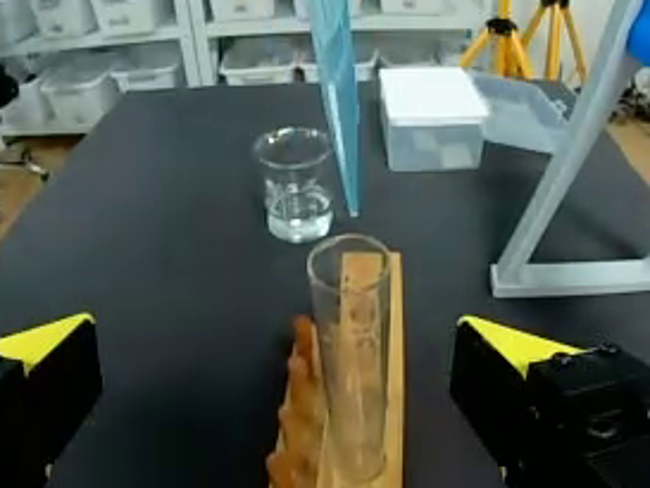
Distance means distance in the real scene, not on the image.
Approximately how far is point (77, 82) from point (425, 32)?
1520 millimetres

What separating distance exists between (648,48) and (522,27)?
7.263 ft

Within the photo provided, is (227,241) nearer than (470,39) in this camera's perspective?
Yes

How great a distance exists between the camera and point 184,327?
0.37m

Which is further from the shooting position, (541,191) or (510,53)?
(510,53)

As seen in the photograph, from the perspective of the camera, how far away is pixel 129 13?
5.431 ft

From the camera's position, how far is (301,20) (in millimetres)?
1724

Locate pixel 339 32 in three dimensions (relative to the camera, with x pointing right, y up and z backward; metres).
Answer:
(0.003, 0.037, -0.084)

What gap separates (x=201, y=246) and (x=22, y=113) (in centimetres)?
213.3

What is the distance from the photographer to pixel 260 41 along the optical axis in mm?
2062

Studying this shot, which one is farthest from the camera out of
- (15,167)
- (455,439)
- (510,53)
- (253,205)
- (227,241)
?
(15,167)

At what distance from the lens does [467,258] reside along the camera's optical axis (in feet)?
1.37

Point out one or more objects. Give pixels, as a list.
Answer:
- clear test tube (346, 341)

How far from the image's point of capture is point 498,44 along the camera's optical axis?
5.347 ft

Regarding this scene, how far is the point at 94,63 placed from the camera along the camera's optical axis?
2.03 meters

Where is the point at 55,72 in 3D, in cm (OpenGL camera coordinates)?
(-125.0, 75.9, -199.4)

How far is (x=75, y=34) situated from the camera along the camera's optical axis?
69.32 inches

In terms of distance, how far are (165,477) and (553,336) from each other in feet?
0.92
